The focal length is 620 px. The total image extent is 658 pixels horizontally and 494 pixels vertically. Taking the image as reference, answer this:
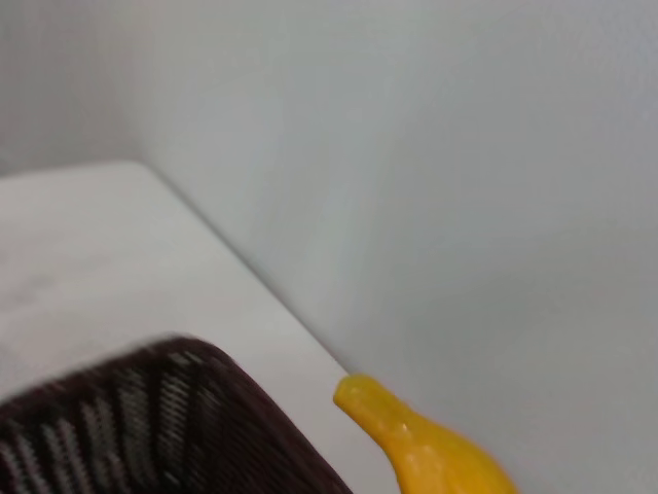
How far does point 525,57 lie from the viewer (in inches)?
15.26

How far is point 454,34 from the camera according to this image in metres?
0.418

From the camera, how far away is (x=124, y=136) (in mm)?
800

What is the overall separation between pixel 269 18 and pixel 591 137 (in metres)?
0.301

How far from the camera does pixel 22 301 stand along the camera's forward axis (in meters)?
0.563

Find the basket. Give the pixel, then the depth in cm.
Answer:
[154, 422], 43.2 cm

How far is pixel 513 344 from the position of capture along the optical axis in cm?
45.3

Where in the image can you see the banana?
(422,442)

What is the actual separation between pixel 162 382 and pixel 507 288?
244 mm

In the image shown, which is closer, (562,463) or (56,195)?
(562,463)

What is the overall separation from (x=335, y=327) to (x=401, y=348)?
0.275ft

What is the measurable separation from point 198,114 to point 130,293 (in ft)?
0.669

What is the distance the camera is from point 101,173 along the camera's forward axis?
0.764m

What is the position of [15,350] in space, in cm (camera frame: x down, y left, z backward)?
(8.4, 26.3, -51.6)

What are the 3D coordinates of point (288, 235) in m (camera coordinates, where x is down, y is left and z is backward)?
(-0.013, 0.047, -0.615)

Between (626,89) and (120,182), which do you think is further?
(120,182)

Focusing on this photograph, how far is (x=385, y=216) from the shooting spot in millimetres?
512

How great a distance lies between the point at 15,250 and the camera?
616 mm
